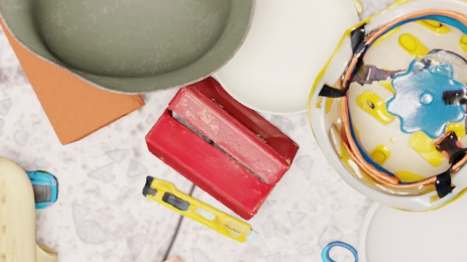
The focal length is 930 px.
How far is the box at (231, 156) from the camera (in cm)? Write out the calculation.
Edges: (169, 103), (277, 182)
Actual span parallel to the image plane ≈ 15.6 cm
Span in the image = √((277 - 169)² + (182 - 103)²) = 134 px
Depth = focal length · actual span / span in the image = 930 · 15.6 / 134 = 108.3 cm
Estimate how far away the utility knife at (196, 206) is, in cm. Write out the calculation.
Edges: (144, 183), (249, 235)
Actual span parallel to the image plane ≈ 14.4 cm
Span in the image = √((249 - 144)² + (235 - 183)²) = 117 px
Depth = focal length · actual span / span in the image = 930 · 14.4 / 117 = 114.5 cm
